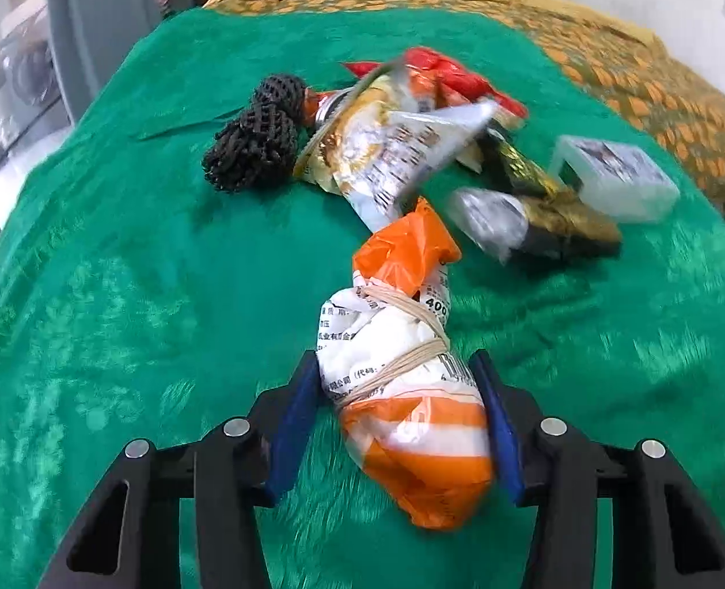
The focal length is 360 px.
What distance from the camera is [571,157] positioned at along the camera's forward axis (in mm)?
183

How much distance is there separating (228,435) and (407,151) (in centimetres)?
12.9

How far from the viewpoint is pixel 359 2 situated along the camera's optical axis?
603 millimetres

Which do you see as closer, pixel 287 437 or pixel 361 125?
pixel 287 437

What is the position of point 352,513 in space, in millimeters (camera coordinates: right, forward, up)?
(-5, 103, -74)

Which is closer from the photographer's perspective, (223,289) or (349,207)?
(223,289)

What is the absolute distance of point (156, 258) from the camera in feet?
0.55

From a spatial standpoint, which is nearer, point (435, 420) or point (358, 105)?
point (435, 420)

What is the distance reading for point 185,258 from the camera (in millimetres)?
169

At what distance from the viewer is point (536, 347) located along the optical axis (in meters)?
0.14

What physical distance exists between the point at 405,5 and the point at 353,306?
2.541 ft

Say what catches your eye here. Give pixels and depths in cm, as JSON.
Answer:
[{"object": "orange-and-white plastic bag", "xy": [410, 425], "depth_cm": 8.8}]

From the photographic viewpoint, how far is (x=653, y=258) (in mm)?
167

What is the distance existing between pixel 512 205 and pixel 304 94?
158mm

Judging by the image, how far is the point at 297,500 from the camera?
0.345ft

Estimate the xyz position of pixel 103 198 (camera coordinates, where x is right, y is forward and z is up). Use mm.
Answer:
(-194, 203, 67)

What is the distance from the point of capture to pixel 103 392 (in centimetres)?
12.4

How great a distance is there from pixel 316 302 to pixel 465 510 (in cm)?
10.2
